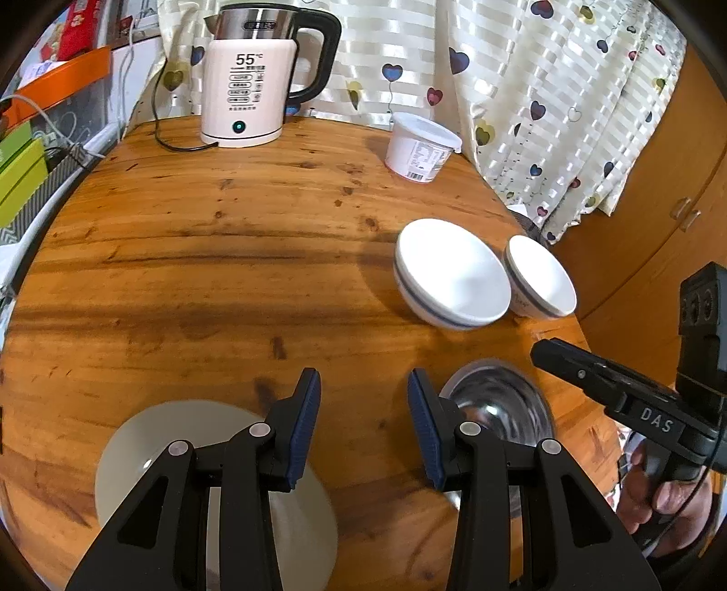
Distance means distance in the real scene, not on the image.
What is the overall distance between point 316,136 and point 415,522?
0.550 m

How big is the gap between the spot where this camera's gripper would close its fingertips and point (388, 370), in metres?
0.096

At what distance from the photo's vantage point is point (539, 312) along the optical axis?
9.96 inches

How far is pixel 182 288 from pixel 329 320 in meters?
0.134

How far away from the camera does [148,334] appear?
0.176 m

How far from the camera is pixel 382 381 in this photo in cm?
21.5

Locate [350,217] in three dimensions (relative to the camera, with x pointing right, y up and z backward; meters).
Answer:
(-0.013, 0.101, -0.315)

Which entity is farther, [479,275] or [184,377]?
[479,275]

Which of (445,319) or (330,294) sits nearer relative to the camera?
(445,319)

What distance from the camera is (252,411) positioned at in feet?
0.571

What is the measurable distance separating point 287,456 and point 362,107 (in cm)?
66.3

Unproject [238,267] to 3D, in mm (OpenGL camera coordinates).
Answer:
(-112, 33, -235)

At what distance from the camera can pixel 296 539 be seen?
119 millimetres

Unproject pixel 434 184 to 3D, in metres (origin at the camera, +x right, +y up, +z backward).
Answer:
(0.125, 0.204, -0.434)

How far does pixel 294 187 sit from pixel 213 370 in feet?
0.802

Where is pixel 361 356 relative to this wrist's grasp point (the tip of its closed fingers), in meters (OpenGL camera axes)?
(0.000, -0.007, -0.091)

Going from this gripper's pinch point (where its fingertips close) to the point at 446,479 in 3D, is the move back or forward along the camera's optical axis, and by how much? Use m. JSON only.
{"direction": "back", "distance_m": 0.068}

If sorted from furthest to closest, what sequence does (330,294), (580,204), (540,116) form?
(580,204), (540,116), (330,294)

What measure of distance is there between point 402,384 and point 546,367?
11.3cm

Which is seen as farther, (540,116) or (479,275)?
(540,116)

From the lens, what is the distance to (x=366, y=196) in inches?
13.80

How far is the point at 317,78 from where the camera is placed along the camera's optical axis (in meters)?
0.343

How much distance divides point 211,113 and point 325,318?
0.364 m

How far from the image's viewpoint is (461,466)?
6.4 cm

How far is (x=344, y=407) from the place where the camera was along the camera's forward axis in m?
0.195

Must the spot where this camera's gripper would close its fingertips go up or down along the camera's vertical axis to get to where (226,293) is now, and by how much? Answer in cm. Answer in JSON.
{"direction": "up", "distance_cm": 4.4}

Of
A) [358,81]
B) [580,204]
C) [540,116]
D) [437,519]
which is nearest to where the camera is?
[437,519]
